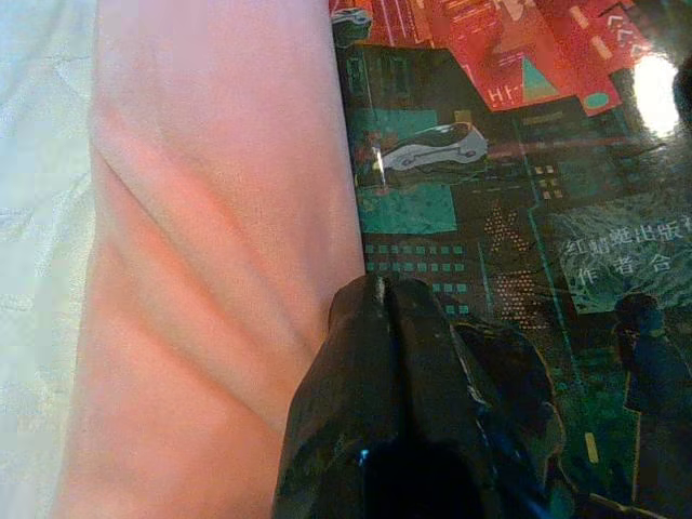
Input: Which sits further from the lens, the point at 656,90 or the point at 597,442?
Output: point at 656,90
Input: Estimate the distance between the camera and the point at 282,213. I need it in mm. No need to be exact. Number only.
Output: 100
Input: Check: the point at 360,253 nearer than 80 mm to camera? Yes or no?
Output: no
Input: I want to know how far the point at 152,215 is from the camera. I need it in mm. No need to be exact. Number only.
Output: 98
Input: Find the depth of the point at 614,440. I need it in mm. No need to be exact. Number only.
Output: 87
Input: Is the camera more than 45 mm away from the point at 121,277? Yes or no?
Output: yes
